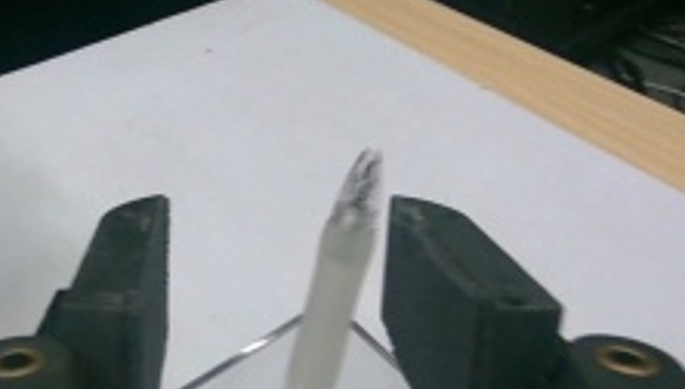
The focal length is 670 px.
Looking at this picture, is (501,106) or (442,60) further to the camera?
(442,60)

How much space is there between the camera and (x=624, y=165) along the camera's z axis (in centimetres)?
37.3

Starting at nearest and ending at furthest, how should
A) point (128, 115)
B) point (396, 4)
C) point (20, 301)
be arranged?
1. point (20, 301)
2. point (128, 115)
3. point (396, 4)

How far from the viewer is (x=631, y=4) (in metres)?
1.654

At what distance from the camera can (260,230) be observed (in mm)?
318

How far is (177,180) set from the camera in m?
0.342

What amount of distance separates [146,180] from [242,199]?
5.3 centimetres

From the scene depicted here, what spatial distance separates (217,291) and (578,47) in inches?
54.71

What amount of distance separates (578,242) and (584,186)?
0.042 meters

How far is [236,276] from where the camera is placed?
295mm

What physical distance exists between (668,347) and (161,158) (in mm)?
245

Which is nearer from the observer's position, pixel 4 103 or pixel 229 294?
pixel 229 294

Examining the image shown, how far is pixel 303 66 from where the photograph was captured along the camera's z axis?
433 millimetres

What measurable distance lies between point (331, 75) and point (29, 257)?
0.217 metres

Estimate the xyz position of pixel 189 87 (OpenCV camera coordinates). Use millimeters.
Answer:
(-95, -66, 408)

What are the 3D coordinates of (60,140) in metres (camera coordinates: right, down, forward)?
(-0.160, -0.031, 0.361)

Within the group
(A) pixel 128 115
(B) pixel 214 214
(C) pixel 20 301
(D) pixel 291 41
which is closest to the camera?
(C) pixel 20 301

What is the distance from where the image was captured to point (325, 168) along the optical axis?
0.356 metres

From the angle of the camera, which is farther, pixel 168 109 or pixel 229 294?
pixel 168 109

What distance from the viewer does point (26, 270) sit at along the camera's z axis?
0.287 metres

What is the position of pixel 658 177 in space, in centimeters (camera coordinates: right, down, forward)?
(16.7, -0.9, 39.8)

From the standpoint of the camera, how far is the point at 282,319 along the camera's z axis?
0.279 m

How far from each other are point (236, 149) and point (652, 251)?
203 mm
